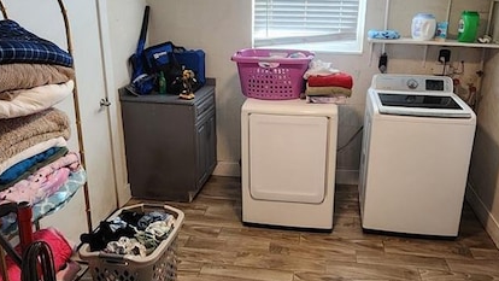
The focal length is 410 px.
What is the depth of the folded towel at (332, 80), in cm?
281.6
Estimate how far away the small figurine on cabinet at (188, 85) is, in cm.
321.3
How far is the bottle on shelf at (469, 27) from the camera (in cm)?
297.6
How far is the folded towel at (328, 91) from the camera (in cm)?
281.2
